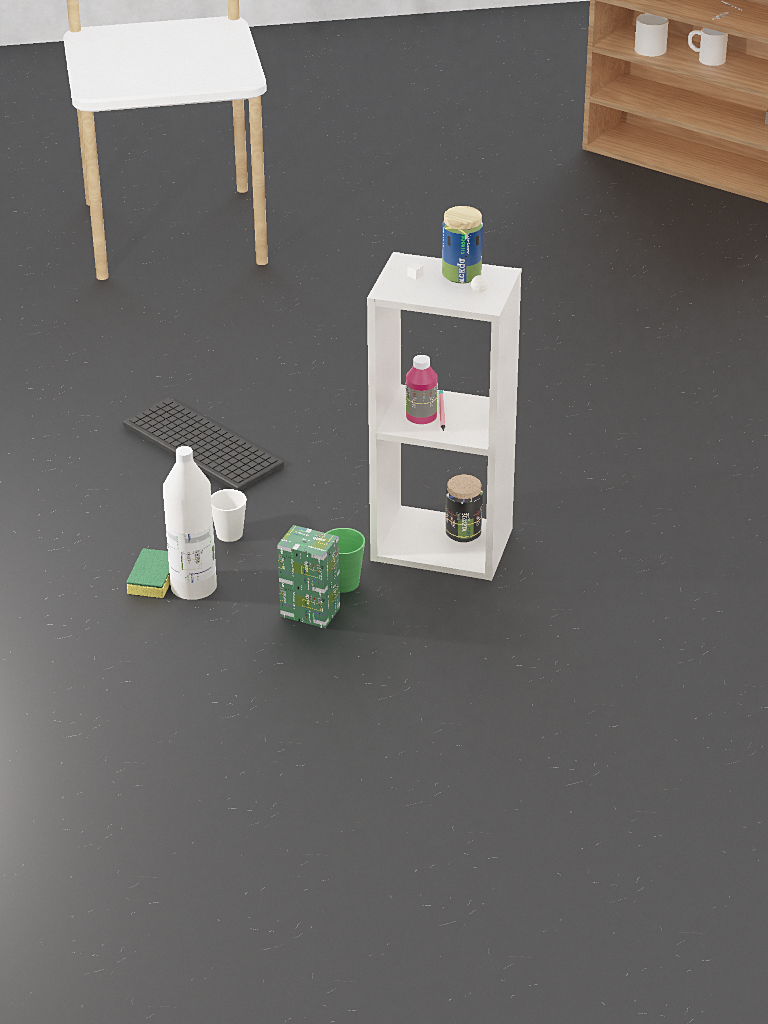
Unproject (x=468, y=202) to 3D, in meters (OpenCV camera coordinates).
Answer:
(0.211, -0.774, 5.401)

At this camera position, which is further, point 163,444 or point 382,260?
point 382,260

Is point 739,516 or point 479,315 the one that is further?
point 739,516

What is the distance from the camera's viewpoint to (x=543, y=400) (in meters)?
4.66

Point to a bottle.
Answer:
(189, 529)

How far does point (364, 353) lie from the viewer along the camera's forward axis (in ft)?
15.81

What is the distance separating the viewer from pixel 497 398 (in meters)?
3.90

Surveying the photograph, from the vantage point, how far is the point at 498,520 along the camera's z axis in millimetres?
4110

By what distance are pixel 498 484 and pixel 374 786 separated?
67.9cm

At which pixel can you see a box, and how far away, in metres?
(309,576), 3.968 metres

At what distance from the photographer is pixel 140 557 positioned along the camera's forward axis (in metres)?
4.16

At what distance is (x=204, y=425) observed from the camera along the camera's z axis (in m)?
4.56

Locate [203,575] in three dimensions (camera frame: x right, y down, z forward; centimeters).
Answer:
(-34.0, 12.0, 407.4)

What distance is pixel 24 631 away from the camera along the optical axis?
4024 millimetres

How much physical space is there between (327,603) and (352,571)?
107 millimetres

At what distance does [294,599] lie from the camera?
401.6 cm

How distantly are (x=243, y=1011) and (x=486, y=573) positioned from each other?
1.15 meters

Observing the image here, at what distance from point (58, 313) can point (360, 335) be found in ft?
2.31

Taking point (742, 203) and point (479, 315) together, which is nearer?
point (479, 315)
